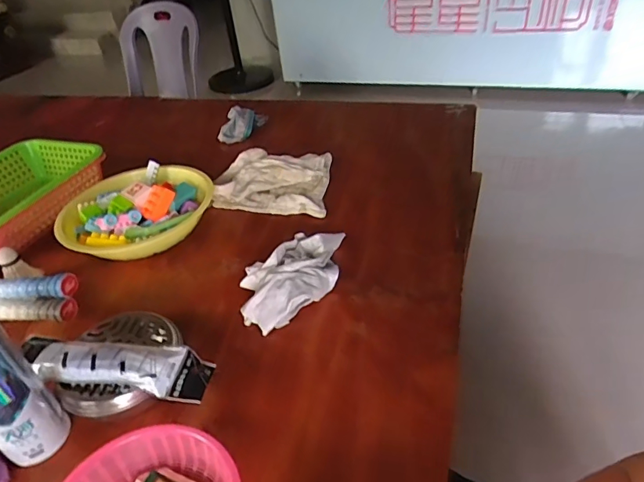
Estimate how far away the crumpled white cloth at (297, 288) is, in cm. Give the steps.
Edge pixels: (241, 307), (345, 236)
Physical span ≈ 17.9 cm
Span in pixels = sqrt((345 - 241)^2 + (307 - 236)^2) = 126 px
Focal length ≈ 460 px
Distance = focal length * physical span / span in pixels = 460 * 17.9 / 126 = 65.3 cm
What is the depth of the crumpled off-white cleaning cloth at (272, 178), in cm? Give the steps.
Edge pixels: (215, 179), (327, 188)
Physical span ≈ 21.4 cm
Span in pixels = sqrt((327 - 215)^2 + (188 - 179)^2) = 112 px
Distance = focal length * physical span / span in pixels = 460 * 21.4 / 112 = 87.9 cm
